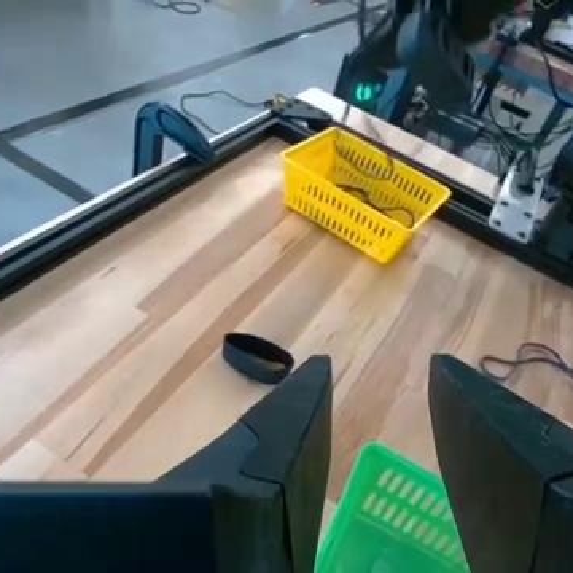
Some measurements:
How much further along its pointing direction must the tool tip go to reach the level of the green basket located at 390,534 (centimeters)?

14.8 cm

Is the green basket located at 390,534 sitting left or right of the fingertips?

right

